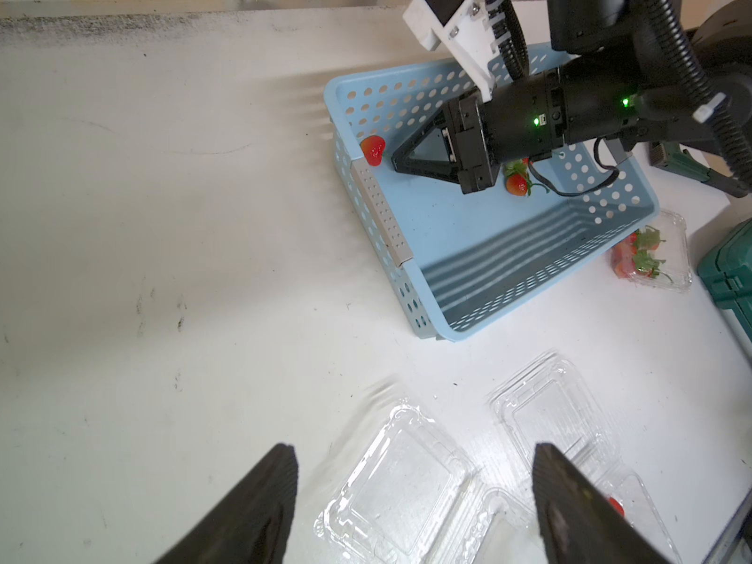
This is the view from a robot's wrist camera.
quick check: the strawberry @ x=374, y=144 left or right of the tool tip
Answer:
left
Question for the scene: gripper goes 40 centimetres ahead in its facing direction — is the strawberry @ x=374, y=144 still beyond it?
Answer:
no
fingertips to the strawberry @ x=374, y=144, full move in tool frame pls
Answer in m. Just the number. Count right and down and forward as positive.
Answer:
-0.041, -0.060, 0.276
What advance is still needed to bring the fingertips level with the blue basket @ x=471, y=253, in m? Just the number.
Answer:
0.252
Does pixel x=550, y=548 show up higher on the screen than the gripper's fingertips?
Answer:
no
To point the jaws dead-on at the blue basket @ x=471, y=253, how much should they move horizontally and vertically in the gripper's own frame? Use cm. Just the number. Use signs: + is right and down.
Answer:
6.0, 4.1
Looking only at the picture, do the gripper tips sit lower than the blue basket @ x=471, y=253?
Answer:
yes
